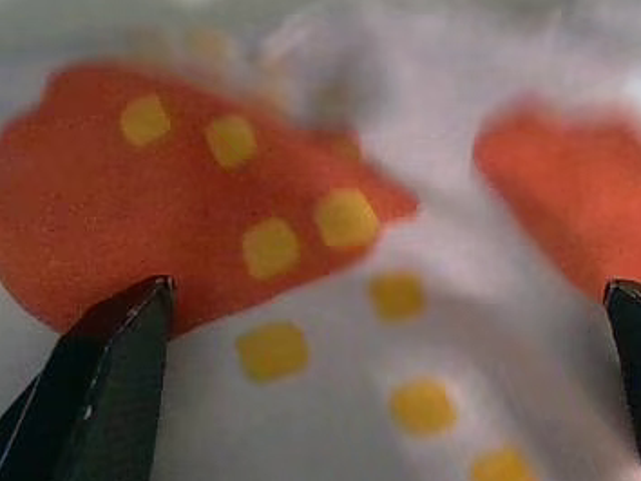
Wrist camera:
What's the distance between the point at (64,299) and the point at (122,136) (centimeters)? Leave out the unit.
3.2

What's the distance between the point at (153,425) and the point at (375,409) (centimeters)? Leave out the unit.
3.0

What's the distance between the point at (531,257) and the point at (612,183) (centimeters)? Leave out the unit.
2.3

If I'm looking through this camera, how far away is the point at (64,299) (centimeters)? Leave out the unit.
11.0

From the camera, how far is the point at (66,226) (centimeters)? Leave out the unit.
11.5

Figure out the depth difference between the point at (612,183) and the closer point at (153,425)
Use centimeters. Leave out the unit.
3.8

